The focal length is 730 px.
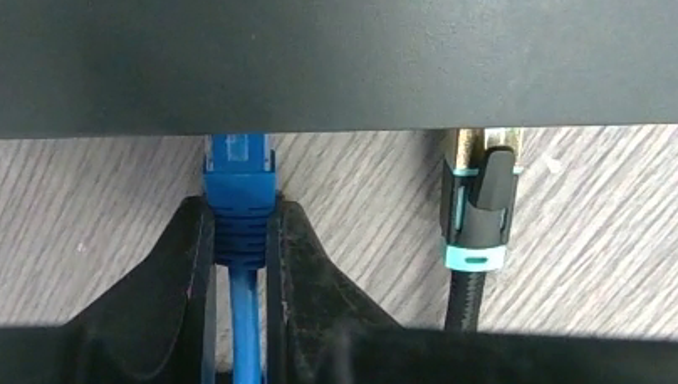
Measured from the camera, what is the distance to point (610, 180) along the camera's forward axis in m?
0.156

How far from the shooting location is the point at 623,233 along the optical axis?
163mm

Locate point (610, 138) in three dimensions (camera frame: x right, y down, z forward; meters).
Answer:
(0.053, -0.011, 0.151)

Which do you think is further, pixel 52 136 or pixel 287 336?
pixel 52 136

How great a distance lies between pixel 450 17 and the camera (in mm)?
109

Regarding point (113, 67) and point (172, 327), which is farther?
point (113, 67)

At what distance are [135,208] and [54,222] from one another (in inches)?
0.71

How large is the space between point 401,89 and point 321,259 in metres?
0.030

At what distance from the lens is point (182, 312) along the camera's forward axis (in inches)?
3.34

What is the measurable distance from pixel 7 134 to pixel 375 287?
0.086 metres

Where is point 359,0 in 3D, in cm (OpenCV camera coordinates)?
(0.3, -2.8, 10.6)

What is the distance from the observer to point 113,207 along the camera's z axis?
149 mm

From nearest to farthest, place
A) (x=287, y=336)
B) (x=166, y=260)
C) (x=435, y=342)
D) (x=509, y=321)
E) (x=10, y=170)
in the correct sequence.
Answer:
(x=435, y=342) < (x=287, y=336) < (x=166, y=260) < (x=10, y=170) < (x=509, y=321)

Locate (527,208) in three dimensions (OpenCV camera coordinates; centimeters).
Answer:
(3.8, 0.3, 15.7)

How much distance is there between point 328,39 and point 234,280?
5.1cm

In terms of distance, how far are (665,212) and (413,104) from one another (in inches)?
2.88

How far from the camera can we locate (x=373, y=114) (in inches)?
4.59

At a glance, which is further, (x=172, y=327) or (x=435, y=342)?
(x=172, y=327)

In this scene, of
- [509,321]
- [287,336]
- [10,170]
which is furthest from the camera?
[509,321]

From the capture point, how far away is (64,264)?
0.156 meters

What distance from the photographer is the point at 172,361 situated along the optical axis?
6.7cm

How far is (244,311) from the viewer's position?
138mm

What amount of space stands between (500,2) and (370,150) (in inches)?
1.84
